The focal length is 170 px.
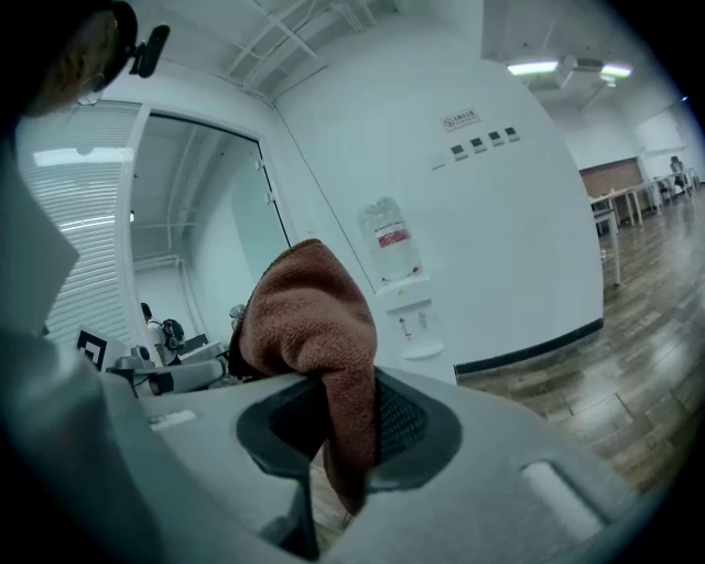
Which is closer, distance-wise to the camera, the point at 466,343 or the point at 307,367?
the point at 307,367

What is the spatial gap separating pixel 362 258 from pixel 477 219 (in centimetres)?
75.1

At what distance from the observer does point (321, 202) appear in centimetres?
117.5

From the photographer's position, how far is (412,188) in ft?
2.885

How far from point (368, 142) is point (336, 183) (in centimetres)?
35.6

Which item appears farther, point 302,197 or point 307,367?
point 302,197

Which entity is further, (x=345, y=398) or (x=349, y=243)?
(x=349, y=243)

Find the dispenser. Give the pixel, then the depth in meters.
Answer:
(402, 308), 0.829 meters

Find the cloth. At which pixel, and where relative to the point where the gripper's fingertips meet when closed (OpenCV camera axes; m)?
[321,354], offset (-0.008, -0.020, -0.032)

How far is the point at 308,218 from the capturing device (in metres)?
1.236

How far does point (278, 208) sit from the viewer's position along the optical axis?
1041 millimetres

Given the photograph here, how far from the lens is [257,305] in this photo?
0.086 meters

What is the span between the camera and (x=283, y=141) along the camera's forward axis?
1.174 metres

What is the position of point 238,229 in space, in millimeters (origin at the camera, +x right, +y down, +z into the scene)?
(-1269, -604, 1581)

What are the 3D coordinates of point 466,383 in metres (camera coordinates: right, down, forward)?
(0.769, 0.677, 0.899)

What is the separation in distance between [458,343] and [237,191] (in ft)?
7.892

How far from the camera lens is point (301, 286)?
0.308 feet

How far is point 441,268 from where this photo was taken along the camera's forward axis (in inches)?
36.54

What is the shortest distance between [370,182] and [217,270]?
258.8cm
